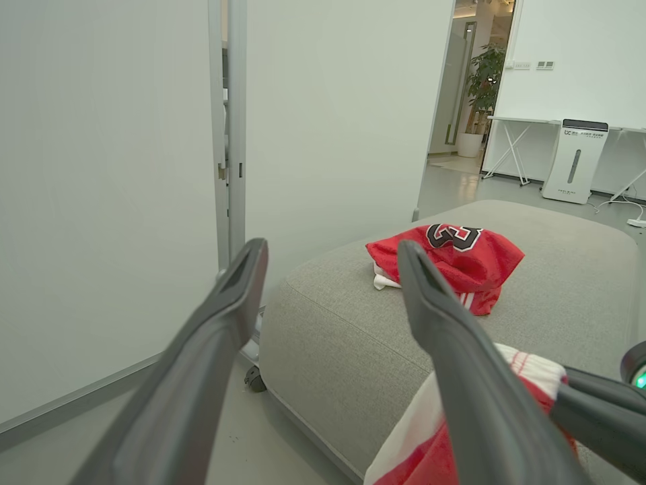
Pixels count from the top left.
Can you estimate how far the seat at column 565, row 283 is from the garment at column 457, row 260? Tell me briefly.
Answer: I get 27.6 cm.
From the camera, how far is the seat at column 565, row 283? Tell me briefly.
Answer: It's about 58.6 cm away.
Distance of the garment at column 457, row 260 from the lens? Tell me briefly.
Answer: The camera is 46.9 cm from the garment at column 457, row 260.
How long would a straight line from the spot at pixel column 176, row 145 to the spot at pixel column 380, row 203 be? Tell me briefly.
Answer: Close to 78.8 cm.
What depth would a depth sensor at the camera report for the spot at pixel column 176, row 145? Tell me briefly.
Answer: It's about 62.8 cm away.
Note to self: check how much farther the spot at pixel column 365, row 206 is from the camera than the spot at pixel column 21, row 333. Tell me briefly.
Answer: by 63.6 cm
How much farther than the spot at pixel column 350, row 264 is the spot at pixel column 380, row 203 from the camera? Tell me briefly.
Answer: That's about 62.8 cm.
